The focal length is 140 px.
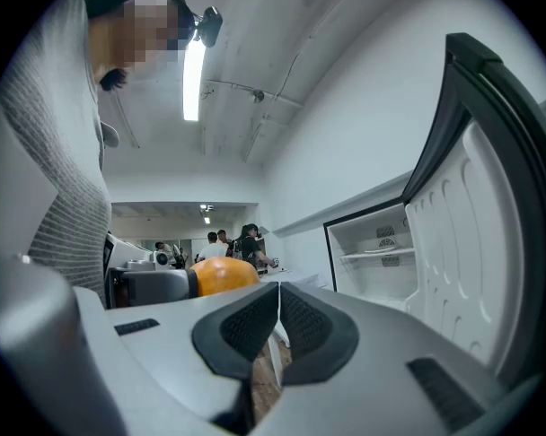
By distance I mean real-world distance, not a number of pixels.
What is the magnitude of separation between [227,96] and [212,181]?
1592 millimetres

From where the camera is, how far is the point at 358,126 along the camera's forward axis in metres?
1.009

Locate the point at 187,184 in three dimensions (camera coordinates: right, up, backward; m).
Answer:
(-1.696, 0.659, -2.398)

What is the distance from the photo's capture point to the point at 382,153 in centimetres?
85.6

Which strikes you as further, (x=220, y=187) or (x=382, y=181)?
(x=220, y=187)

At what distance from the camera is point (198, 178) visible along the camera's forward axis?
2.510 meters

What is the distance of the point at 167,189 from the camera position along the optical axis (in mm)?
2228

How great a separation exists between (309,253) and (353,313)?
1821 mm

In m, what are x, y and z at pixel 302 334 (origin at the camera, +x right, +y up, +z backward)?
(0.019, -0.078, -0.073)

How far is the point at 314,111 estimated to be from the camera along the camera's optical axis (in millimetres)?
1544

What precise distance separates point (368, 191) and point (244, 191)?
232.5 cm

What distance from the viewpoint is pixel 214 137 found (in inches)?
93.82

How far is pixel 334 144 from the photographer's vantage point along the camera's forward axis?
51.44 inches

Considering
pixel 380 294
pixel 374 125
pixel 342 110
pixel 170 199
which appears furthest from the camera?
pixel 170 199

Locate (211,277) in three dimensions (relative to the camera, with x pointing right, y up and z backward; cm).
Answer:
(-4.1, -4.0, -8.2)

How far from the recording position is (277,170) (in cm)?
250.6

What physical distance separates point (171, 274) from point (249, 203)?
2.815 meters

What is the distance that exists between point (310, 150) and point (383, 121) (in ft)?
3.238

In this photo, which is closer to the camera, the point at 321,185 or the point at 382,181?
the point at 382,181

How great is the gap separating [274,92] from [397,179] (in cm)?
203.1

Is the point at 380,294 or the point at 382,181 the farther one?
the point at 382,181

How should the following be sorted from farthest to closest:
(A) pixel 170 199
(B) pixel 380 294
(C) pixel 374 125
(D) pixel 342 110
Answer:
1. (A) pixel 170 199
2. (D) pixel 342 110
3. (C) pixel 374 125
4. (B) pixel 380 294

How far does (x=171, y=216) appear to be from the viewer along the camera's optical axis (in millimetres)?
4154
